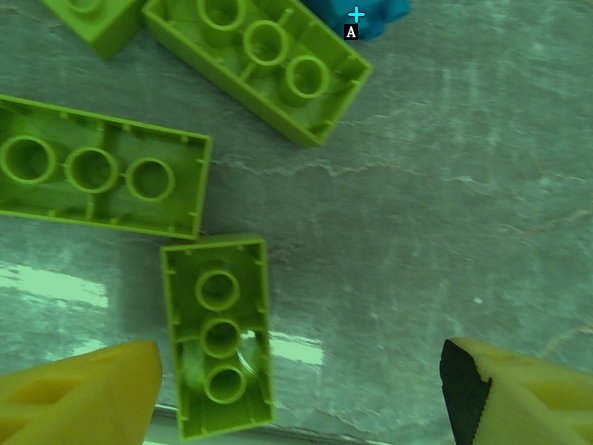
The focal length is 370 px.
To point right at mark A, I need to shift 1.8 cm right and 8.1 cm up.
